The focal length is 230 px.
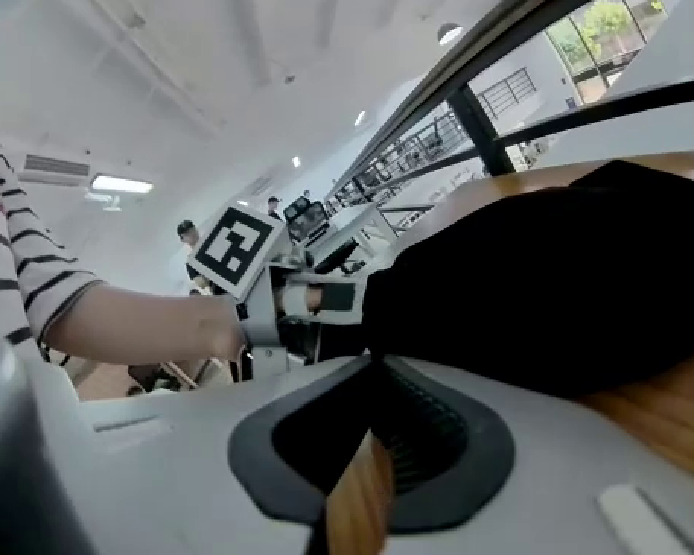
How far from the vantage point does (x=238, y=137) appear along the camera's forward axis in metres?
3.84

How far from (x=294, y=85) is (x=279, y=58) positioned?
0.60 meters

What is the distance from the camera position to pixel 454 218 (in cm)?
43.4

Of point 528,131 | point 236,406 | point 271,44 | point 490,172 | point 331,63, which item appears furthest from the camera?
point 331,63

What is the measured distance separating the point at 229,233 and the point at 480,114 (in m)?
0.60

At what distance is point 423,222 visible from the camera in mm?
535

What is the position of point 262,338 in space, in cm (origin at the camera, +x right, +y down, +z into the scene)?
(-6.6, 4.8, 17.9)

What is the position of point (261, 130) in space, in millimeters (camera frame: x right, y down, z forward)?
(-1758, -2798, 3895)

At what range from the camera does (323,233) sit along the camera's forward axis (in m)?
1.42

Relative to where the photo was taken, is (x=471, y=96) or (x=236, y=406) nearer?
(x=236, y=406)

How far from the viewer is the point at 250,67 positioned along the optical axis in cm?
281.7

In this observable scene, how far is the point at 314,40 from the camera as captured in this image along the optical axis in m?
2.83

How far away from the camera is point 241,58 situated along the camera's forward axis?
2.55m

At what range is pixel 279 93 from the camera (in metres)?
3.47

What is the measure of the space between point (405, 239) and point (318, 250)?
848 millimetres

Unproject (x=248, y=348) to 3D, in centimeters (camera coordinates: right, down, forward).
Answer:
(-8.2, 6.0, 18.8)

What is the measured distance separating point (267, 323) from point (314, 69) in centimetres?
498.9

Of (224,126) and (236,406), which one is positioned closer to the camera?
(236,406)

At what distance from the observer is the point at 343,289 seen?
180 mm

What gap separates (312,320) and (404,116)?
77.4 cm

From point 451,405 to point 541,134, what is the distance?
1.775 feet

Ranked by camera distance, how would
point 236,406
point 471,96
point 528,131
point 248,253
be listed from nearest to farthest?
point 236,406, point 248,253, point 528,131, point 471,96

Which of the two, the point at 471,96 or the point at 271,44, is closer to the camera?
the point at 471,96
